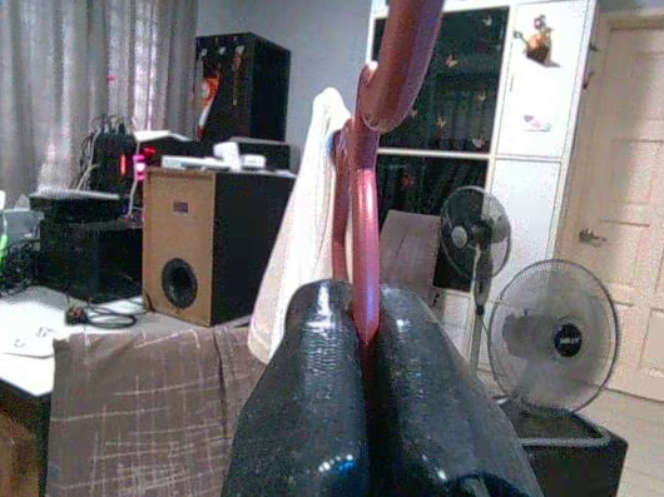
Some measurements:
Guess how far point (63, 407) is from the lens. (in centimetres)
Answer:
51.7 cm
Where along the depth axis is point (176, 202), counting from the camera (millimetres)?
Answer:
1122 mm
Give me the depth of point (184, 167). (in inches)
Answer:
44.0 in
